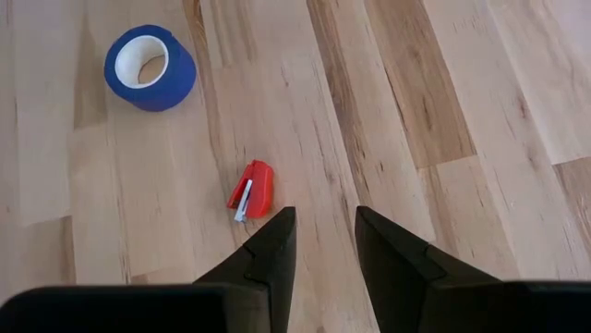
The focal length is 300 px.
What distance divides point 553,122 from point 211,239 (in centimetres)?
25.7

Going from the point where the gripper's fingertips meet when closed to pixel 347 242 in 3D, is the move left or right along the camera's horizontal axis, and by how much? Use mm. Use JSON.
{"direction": "right", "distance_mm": 22}

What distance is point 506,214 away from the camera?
0.199 m

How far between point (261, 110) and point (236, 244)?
10.3cm

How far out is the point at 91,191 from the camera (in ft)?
0.777

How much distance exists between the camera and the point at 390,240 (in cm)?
7.7

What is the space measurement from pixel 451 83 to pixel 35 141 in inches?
13.38

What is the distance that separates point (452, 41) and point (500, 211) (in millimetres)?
129

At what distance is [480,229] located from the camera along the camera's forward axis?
0.654ft

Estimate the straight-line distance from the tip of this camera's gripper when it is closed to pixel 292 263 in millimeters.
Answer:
26

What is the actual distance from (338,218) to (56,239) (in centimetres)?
22.1

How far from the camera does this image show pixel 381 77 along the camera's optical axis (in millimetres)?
227

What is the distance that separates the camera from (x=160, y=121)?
0.241 meters

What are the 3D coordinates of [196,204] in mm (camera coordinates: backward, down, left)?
(-225, 29, 79)

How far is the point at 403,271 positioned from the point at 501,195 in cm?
17.5

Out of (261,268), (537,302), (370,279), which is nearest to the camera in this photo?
(537,302)

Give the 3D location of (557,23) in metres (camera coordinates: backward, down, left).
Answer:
(-0.218, -0.105, -0.189)

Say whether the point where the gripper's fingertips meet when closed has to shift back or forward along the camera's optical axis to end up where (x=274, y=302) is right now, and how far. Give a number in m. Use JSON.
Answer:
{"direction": "back", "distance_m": 0.045}

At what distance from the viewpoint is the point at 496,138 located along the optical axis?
0.209m

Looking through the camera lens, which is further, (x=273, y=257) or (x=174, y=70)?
(x=174, y=70)

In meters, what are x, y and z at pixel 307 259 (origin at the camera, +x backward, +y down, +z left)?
(-0.209, 0.065, -0.004)

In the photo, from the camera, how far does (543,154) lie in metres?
0.203

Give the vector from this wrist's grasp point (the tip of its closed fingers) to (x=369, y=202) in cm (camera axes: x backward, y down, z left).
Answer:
(-10.2, 0.6, -3.8)

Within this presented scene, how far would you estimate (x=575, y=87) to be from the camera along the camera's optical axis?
208 mm

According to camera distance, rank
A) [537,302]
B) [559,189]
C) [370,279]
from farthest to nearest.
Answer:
[559,189] > [370,279] > [537,302]

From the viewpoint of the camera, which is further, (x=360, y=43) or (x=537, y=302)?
(x=360, y=43)

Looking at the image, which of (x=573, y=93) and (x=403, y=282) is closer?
(x=403, y=282)
